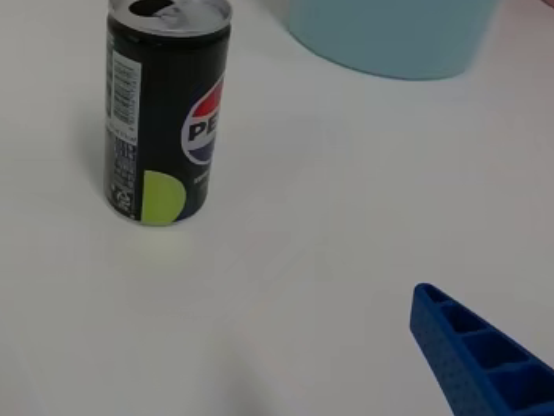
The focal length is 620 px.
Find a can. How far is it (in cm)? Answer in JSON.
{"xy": [165, 60], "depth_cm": 24.5}
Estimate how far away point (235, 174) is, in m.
0.330
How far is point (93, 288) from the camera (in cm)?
25.8
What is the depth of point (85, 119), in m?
0.363
